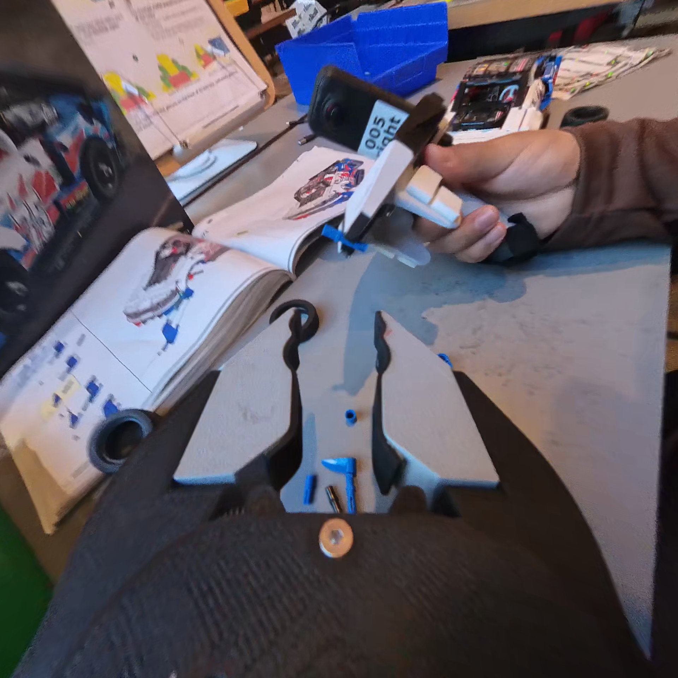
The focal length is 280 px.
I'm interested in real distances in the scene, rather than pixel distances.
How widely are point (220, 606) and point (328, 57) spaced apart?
0.722 m

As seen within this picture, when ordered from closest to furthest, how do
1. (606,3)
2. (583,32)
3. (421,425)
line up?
(421,425), (606,3), (583,32)

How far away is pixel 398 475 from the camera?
7.1cm

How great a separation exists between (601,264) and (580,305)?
50mm

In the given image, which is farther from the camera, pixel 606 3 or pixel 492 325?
pixel 606 3

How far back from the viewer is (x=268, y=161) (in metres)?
0.507

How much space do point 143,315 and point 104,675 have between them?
0.285 meters

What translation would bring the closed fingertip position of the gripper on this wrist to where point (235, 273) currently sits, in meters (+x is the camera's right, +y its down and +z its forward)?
(-0.095, -0.046, 0.111)

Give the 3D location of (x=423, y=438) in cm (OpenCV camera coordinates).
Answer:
(2.1, 2.5, 7.2)

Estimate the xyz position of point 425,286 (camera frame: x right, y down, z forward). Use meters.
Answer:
(0.077, -0.047, 0.255)

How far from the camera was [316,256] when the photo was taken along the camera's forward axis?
314mm

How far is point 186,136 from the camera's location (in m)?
0.417

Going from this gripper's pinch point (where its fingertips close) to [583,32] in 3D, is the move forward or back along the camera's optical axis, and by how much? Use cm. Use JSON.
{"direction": "forward", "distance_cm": 37.4}

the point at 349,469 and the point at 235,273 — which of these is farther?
the point at 235,273

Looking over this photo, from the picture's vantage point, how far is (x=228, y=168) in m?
0.528

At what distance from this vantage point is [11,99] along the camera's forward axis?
0.241 metres

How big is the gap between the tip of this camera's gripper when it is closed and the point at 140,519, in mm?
116

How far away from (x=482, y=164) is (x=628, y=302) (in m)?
0.145

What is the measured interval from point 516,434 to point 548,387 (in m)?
0.140

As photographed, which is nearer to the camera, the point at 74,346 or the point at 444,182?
the point at 444,182

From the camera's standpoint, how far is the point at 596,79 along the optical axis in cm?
41.4

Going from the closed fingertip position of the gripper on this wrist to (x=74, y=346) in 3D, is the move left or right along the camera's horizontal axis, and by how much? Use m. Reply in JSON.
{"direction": "left", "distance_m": 0.257}

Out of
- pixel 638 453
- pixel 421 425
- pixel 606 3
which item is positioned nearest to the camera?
pixel 421 425

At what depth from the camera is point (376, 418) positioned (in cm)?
7.8

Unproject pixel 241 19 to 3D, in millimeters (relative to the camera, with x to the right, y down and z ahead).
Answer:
(-570, -1869, 1666)

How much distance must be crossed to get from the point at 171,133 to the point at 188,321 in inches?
13.25

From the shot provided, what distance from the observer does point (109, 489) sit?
60 millimetres
